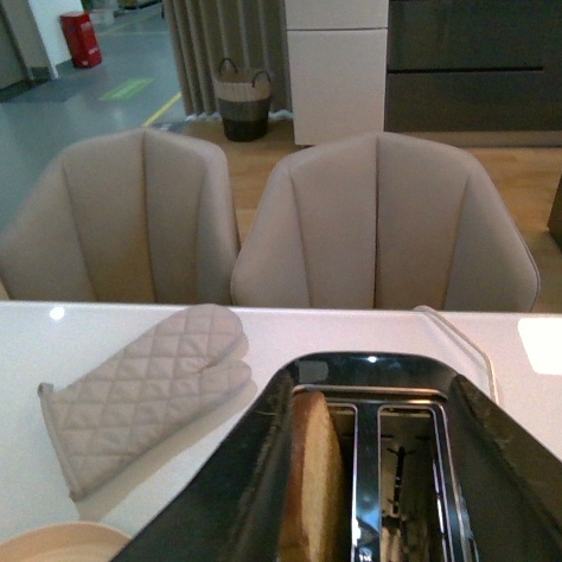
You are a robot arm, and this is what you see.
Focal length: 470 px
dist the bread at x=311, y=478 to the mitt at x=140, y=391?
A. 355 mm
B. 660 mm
A.
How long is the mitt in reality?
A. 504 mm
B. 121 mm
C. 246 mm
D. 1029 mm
C.
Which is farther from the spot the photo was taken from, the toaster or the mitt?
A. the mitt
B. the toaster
A.
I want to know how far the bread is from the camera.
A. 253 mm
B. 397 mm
A.
